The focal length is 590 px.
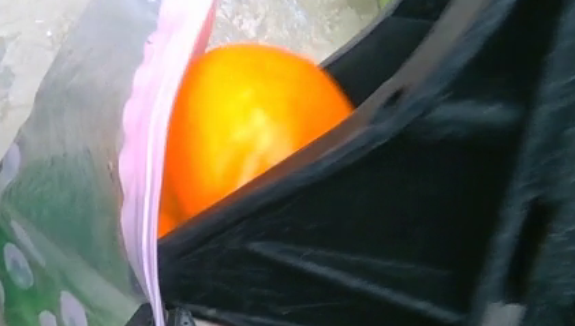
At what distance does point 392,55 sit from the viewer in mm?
193

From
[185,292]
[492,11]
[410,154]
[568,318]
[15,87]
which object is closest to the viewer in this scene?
[492,11]

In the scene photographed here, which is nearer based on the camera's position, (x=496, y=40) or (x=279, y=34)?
(x=496, y=40)

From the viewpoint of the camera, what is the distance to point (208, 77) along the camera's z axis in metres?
0.158

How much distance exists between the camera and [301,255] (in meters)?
0.133

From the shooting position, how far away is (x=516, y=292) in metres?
0.139

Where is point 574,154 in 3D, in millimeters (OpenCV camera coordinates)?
(46, -1, 103)

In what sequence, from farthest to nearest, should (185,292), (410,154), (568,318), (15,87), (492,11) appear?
(568,318) → (15,87) → (185,292) → (410,154) → (492,11)

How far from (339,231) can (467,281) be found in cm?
2.7

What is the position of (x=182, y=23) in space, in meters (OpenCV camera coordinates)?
(-0.027, -0.035, 0.152)

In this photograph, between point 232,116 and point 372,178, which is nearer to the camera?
point 372,178

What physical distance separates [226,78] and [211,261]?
1.93 inches

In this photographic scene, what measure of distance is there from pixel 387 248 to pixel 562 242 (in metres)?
0.036

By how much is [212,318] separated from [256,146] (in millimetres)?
44

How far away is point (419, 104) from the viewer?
10.8cm

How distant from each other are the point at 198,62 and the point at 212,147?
26mm

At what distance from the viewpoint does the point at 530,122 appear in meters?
0.103

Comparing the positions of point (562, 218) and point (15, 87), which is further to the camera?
point (15, 87)

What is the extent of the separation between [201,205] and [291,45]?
15.60 inches

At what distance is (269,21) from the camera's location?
1.746 ft

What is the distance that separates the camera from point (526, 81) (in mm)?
107

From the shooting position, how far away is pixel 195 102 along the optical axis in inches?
6.09

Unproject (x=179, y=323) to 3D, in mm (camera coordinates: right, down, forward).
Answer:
(-23, 34, 121)
